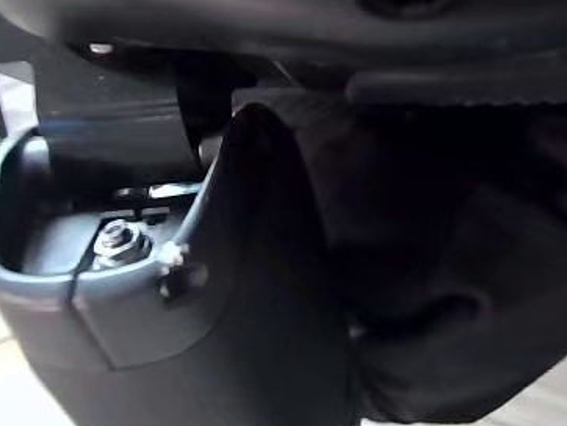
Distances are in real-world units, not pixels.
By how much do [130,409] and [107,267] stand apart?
25 mm

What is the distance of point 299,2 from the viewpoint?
54 millimetres

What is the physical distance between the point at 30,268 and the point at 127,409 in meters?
0.03

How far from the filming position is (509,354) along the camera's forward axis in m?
0.10

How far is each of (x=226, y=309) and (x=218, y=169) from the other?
0.02 metres

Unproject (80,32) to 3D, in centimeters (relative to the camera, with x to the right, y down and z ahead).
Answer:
(-2.6, -2.4, 6.7)

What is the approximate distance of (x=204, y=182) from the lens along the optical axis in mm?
71

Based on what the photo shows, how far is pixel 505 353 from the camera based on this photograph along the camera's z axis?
10.2cm

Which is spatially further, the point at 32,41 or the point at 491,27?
the point at 32,41

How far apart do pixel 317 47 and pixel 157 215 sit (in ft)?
0.11

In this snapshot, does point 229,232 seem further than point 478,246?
No

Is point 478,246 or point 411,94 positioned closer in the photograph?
point 411,94

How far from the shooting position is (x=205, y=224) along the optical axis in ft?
0.22

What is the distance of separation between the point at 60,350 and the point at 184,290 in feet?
0.07

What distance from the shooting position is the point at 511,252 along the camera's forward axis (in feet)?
0.33

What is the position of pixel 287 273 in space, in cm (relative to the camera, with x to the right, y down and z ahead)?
(0.1, 1.0, 8.3)

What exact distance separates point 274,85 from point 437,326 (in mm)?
62

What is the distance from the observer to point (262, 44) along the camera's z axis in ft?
0.20

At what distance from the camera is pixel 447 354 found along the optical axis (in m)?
0.10

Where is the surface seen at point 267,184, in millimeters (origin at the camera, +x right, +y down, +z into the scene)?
(-3, -5, 80)

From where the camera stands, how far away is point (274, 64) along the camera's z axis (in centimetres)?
8.1
